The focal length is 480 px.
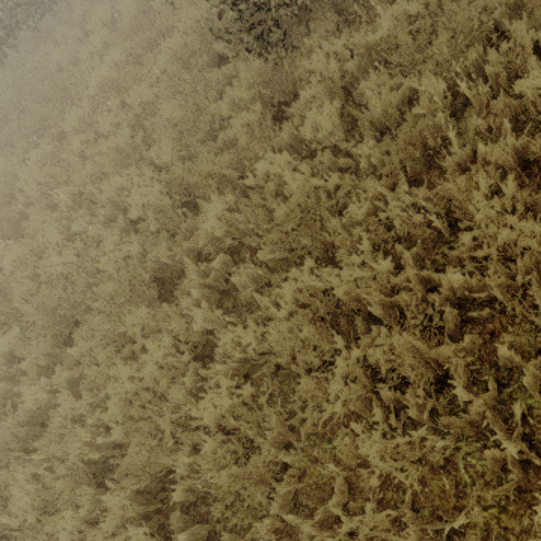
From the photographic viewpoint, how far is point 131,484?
15.0ft

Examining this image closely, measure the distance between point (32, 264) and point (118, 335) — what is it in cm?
308

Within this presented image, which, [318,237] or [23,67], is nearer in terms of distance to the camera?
[318,237]

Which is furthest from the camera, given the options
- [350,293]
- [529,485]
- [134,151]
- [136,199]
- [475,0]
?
[134,151]

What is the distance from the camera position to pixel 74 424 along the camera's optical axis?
5.81 m

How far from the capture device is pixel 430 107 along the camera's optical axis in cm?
433

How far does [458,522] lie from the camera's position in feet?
9.26

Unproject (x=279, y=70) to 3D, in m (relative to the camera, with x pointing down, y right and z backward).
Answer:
(-2.50, 0.15, -5.97)

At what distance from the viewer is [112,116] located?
8.43m

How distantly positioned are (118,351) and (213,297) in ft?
4.50

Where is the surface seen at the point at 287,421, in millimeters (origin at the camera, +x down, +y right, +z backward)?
(1297, 176, -4248)

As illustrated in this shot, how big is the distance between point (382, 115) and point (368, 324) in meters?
2.14

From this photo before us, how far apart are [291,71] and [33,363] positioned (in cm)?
506

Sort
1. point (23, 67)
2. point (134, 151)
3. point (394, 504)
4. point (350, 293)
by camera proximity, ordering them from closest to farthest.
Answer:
1. point (394, 504)
2. point (350, 293)
3. point (134, 151)
4. point (23, 67)

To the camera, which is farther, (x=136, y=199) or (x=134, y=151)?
(x=134, y=151)

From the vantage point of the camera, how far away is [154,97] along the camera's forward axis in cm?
800

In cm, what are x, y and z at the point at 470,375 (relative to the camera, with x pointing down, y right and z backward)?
(78, 148, -338)

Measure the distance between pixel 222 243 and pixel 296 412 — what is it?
2.22 m

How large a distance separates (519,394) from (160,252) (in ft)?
13.8

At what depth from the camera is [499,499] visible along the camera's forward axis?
2954 millimetres

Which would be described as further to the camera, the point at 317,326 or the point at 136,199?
the point at 136,199

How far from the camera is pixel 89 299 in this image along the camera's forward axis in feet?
21.6

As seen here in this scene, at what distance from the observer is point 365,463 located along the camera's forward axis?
11.9 ft
